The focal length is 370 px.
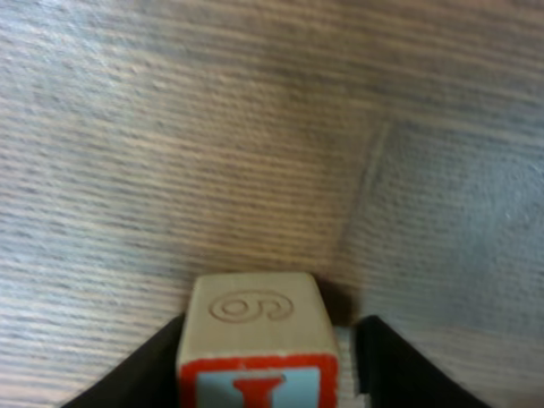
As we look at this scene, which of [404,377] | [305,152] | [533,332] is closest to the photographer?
[404,377]

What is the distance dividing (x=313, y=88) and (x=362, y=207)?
3.1 cm

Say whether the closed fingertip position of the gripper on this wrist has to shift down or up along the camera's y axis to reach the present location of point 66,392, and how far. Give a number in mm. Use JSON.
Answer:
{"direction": "down", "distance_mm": 19}

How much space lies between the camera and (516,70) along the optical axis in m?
0.08

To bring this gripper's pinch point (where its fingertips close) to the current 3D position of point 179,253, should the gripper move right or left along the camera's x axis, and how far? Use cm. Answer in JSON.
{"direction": "left", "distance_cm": 2.4}

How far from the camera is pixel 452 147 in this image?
8.9 cm

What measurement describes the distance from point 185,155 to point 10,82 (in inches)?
1.53

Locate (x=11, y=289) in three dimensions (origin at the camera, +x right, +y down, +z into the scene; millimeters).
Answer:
(-65, 21, 93)

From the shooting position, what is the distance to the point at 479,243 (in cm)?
9.7

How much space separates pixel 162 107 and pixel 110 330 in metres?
0.06

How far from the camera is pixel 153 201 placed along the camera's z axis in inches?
3.48

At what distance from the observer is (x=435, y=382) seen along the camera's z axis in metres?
0.06

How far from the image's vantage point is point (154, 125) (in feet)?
0.27

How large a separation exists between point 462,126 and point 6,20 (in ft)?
0.34

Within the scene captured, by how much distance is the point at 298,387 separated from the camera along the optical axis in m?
0.07

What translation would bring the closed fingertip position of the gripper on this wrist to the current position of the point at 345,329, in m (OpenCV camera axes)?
(0.020, 0.001, 0.008)

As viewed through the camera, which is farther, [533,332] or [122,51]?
[533,332]

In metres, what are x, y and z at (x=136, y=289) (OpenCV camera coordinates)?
(-0.035, 0.022, 0.095)

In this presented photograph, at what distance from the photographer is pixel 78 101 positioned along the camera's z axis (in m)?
0.08

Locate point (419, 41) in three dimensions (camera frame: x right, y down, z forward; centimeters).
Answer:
(3.3, -3.6, 8.1)

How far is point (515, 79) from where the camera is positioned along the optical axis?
8.5cm

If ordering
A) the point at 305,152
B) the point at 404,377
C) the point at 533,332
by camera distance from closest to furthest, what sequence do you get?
the point at 404,377, the point at 305,152, the point at 533,332

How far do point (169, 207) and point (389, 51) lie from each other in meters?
0.06

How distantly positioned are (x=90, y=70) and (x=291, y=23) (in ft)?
0.14

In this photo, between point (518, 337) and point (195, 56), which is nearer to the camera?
point (195, 56)

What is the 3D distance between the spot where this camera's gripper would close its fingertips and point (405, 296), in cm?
3.7
